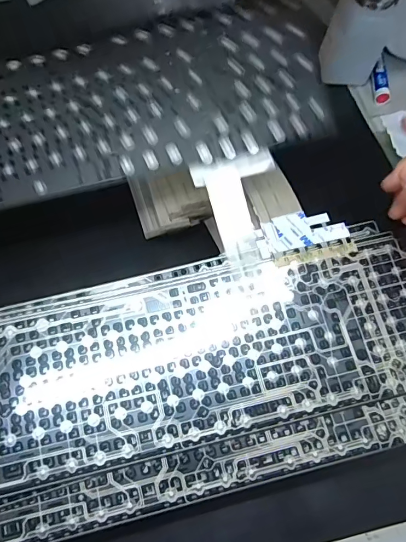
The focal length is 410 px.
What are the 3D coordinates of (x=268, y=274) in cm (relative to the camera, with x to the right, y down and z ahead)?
(5.2, 0.4, 32.6)

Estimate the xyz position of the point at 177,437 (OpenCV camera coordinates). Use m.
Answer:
(-0.018, 0.117, 0.275)

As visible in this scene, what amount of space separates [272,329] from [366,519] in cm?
15.7

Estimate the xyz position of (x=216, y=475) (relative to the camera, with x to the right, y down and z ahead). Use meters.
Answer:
(0.009, 0.142, 0.271)

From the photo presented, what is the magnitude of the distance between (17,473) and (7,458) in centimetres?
1.2

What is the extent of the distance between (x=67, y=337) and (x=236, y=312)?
0.426 feet

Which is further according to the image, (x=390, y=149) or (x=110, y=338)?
(x=390, y=149)

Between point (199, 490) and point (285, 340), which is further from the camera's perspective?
point (285, 340)

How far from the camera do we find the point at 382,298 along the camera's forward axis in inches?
12.94

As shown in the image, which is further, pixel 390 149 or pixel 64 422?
pixel 390 149

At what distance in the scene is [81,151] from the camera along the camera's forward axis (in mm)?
321

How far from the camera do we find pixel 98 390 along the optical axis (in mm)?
282

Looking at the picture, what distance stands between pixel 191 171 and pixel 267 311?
125 millimetres

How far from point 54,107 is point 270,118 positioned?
172 millimetres

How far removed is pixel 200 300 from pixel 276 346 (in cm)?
6.7

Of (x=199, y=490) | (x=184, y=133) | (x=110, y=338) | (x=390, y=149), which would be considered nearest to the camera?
(x=199, y=490)

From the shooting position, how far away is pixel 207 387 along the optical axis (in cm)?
29.1

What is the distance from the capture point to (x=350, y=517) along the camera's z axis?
0.295 metres

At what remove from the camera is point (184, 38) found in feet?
1.123

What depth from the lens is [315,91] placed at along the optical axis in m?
0.348

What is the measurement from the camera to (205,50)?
342mm

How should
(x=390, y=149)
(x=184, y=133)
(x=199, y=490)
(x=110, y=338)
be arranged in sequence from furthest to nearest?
(x=390, y=149)
(x=184, y=133)
(x=110, y=338)
(x=199, y=490)

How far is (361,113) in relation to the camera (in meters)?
0.495
